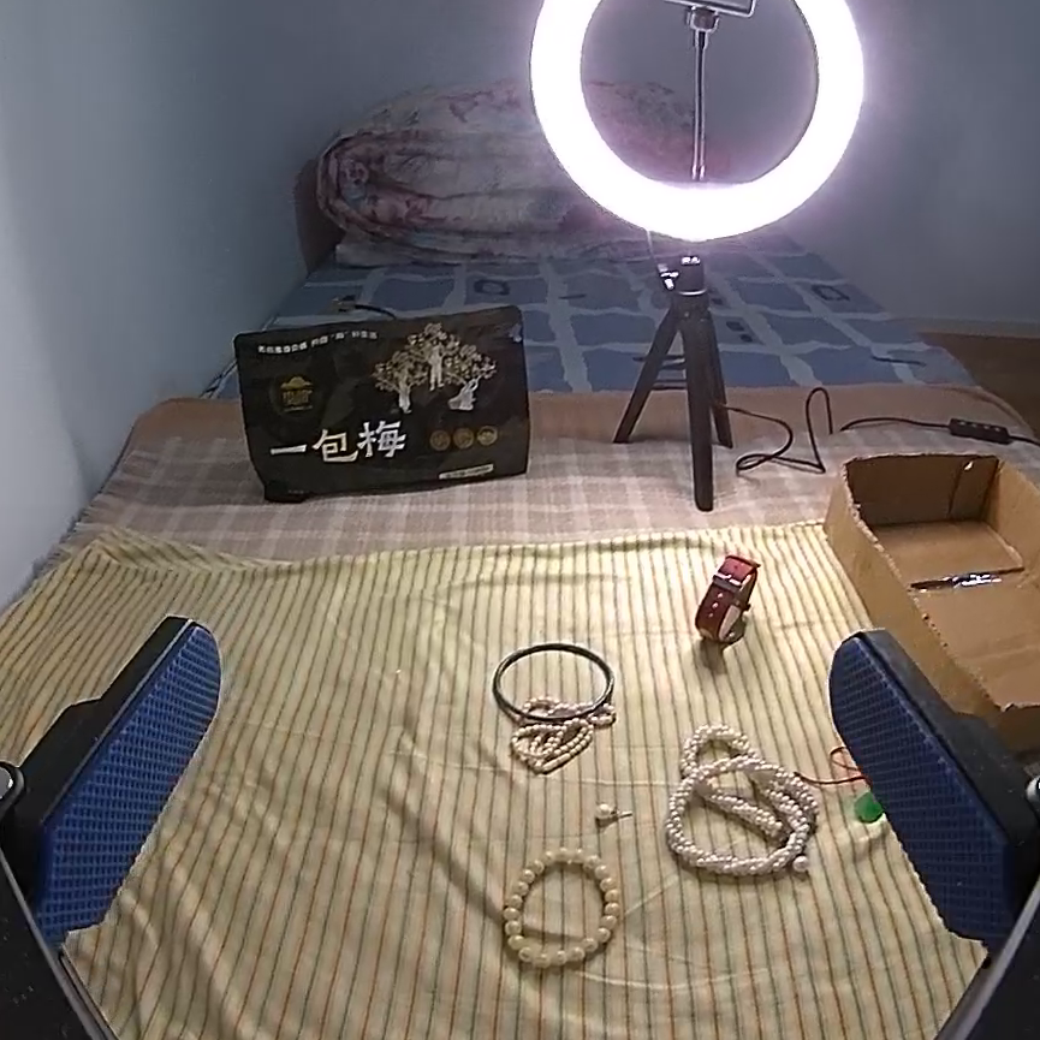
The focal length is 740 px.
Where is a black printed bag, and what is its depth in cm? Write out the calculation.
Pixel: (384, 416)
Endpoints: (243, 417), (528, 385)
Apparent span = sqrt((528 - 243)**2 + (417 - 385)**2) = 287 px
Actual span ~ 23.8 cm
Depth = focal length * actual span / apparent span = 740 * 23.8 / 287 = 61.4 cm
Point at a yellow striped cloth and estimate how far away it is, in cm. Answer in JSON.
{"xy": [299, 862], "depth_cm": 30.9}
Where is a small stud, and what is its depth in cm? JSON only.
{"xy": [612, 814], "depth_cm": 33.9}
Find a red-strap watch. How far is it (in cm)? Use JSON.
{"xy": [729, 599], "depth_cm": 42.9}
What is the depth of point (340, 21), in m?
1.51
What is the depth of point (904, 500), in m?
0.54
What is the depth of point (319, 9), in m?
1.34
